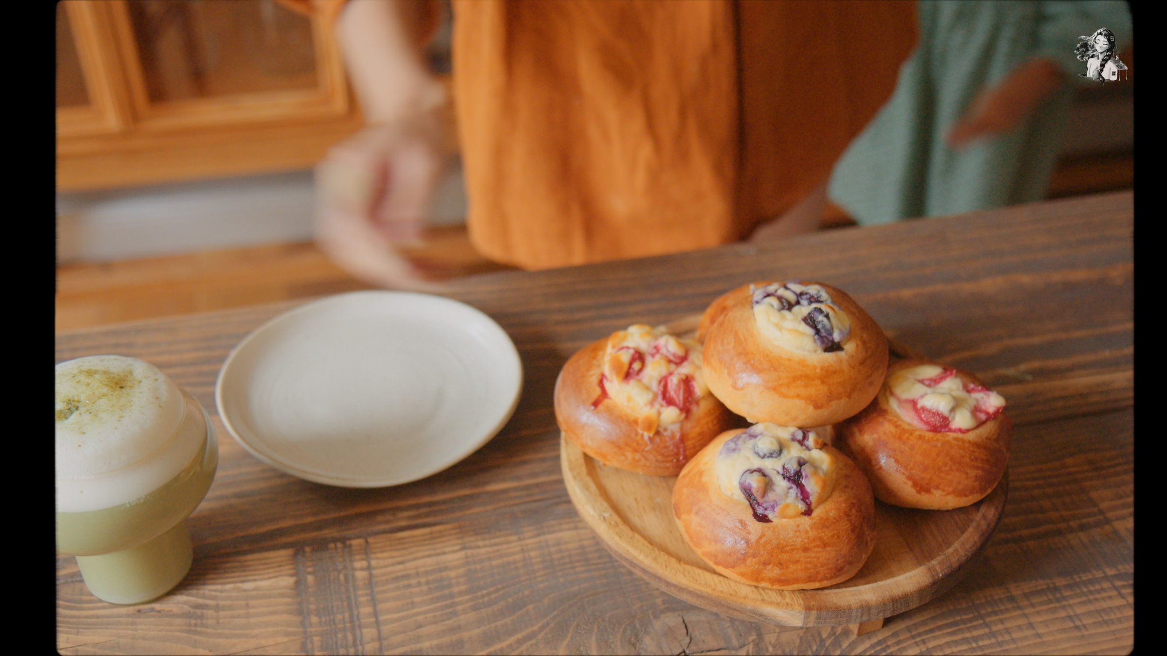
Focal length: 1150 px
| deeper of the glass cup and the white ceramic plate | The white ceramic plate. |
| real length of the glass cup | 5 inches. |
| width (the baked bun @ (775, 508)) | 4 inches. |
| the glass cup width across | 3 inches. |
